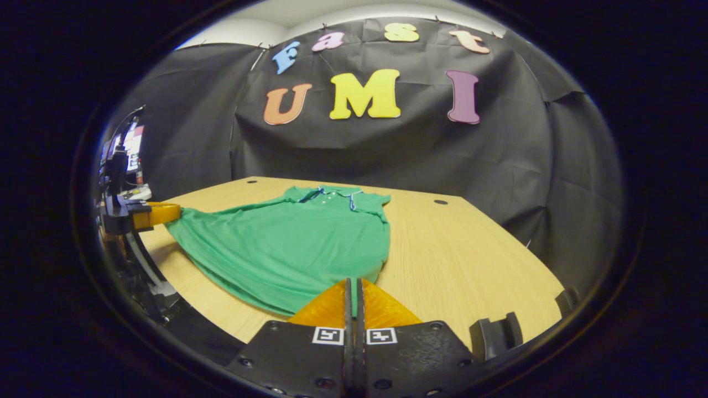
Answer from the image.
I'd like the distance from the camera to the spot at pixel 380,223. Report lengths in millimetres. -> About 407 millimetres.
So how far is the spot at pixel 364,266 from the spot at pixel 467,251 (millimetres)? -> I get 212 millimetres.
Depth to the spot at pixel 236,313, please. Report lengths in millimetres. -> 134 millimetres.
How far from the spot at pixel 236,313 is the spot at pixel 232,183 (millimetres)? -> Best guess: 823 millimetres.
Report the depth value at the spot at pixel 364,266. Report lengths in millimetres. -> I'd say 256 millimetres.
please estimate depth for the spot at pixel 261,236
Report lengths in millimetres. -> Its depth is about 311 millimetres.
